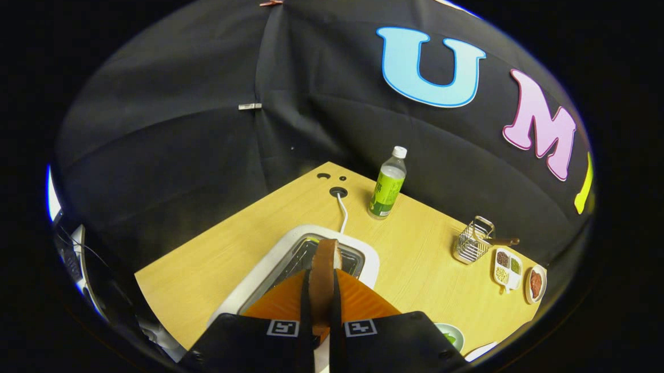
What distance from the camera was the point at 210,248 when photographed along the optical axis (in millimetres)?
335

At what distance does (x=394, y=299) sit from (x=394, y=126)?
53.8 cm

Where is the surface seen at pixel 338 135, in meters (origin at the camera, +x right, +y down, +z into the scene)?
(0.025, -0.220, 0.682)

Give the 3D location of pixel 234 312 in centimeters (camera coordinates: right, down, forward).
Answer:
(-9.0, 13.3, 11.7)

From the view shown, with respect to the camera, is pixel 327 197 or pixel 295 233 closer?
pixel 295 233

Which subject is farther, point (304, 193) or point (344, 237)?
point (304, 193)

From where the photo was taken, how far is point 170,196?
0.488 metres

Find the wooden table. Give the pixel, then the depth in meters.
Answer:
(227, 252), 0.337 meters

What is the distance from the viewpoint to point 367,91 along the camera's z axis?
0.530m

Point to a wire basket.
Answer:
(472, 241)

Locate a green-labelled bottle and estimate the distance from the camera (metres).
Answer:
(388, 184), 0.422 metres

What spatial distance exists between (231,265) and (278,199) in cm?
25.7

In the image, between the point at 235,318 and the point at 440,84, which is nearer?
the point at 235,318

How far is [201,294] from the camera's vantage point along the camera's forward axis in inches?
9.09

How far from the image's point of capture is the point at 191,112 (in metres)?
0.451

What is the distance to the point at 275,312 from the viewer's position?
73 mm

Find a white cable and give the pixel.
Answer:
(344, 212)

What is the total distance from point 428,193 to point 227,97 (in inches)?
32.18

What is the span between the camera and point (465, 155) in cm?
45.2

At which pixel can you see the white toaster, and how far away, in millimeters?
(282,257), 188 millimeters

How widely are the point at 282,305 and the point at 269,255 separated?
0.387 feet

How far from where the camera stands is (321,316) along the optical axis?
0.081 metres
